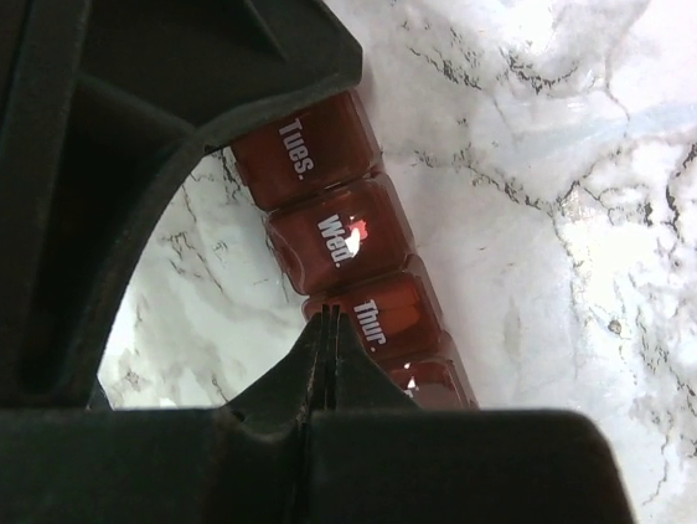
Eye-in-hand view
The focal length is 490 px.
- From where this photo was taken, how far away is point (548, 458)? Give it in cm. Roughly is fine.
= 3
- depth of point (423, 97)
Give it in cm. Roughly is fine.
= 15
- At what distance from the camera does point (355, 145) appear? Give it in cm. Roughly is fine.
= 14
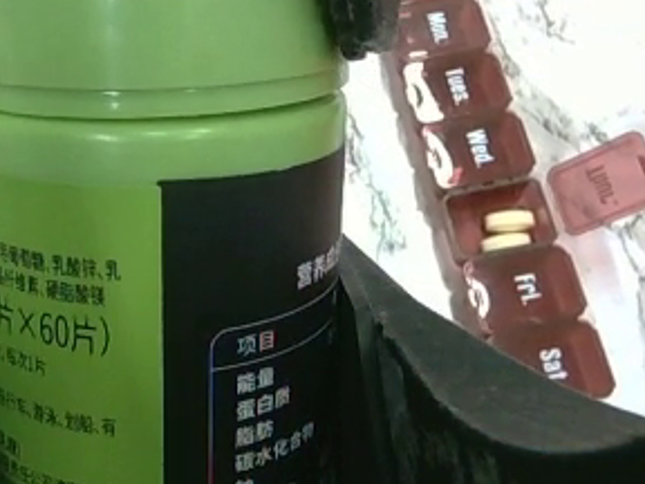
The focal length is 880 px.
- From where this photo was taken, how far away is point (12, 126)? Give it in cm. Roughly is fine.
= 9
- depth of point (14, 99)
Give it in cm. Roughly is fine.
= 9
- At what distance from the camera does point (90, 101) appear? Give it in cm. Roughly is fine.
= 9
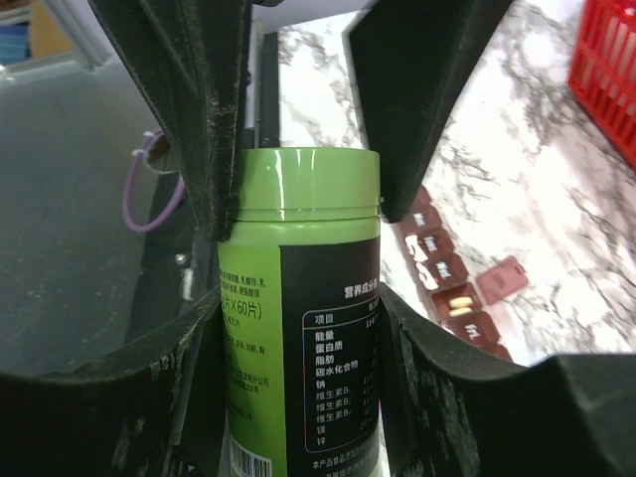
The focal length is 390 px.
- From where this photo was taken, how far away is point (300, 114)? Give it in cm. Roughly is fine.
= 52
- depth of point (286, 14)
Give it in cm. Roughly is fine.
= 66
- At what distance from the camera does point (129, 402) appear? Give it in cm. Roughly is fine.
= 6
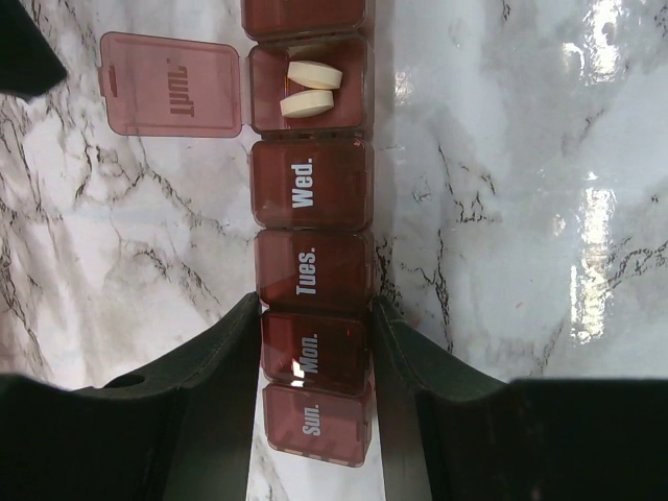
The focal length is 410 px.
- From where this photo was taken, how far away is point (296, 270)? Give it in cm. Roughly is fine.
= 13
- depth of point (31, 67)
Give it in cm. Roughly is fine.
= 12
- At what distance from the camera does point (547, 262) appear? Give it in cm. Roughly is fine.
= 13
